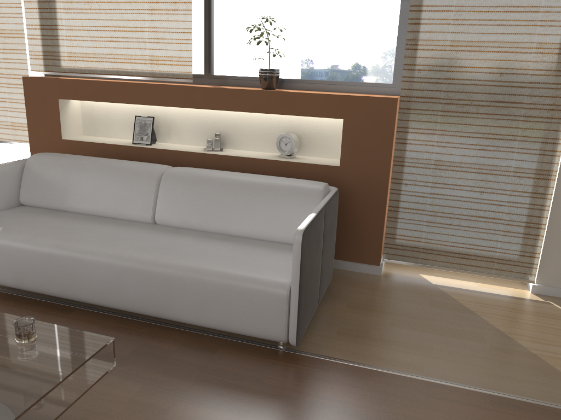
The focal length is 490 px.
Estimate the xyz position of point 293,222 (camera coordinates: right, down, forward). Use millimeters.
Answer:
(77, 71, 2801)

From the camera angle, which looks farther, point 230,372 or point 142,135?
point 142,135

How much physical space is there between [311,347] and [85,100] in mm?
2582

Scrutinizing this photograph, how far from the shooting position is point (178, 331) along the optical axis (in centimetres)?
256

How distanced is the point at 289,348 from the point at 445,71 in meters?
1.91

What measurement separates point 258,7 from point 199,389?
8.65 ft

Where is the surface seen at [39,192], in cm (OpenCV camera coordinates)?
(-163, -12, 329)

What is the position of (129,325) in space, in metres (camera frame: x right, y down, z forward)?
(-0.81, 0.62, 2.60)

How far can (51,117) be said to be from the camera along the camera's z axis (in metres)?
3.85

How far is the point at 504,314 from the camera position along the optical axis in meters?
2.89

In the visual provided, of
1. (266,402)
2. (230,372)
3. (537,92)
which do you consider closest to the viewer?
(266,402)

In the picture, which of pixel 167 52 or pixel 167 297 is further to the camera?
pixel 167 52

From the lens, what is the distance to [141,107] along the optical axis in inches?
152

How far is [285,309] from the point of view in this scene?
2302 millimetres

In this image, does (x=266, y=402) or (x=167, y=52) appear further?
(x=167, y=52)

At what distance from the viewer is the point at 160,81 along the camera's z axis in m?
3.83

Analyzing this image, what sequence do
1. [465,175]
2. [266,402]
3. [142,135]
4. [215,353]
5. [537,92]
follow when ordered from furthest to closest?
[142,135]
[465,175]
[537,92]
[215,353]
[266,402]

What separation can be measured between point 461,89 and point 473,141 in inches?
13.3

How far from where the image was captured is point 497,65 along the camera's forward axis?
290 cm

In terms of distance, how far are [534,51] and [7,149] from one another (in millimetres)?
4362

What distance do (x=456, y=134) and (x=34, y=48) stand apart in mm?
3240

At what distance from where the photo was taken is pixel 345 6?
10.9ft

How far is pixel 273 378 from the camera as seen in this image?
2207mm
